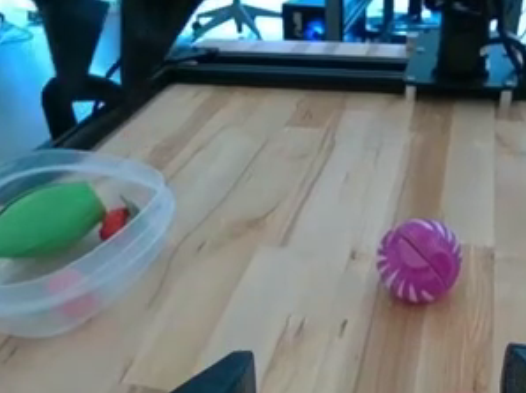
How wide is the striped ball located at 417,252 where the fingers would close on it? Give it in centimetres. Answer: I'd put it at 5.2 centimetres.
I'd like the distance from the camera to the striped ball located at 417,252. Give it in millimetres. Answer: 362 millimetres, roughly.
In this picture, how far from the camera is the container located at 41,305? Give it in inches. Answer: Somewhere near 13.2 inches.
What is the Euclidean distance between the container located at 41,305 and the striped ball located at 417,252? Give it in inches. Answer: Around 9.0 inches.
